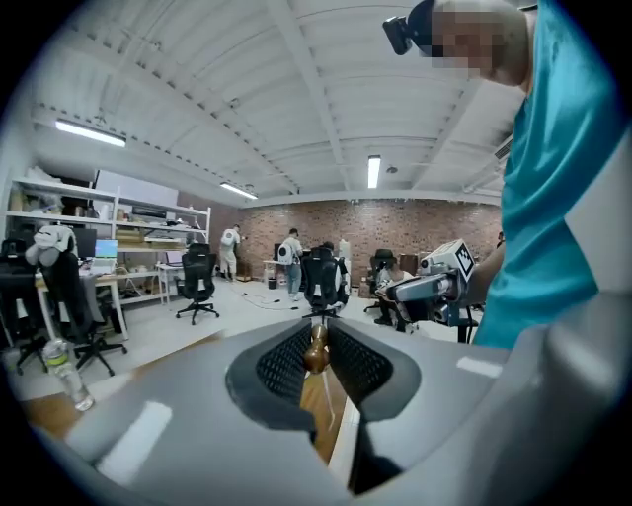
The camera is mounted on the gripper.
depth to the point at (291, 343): 7.5cm
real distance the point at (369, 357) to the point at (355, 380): 2.7cm
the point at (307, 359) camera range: 8.4cm
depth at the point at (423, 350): 5.2cm
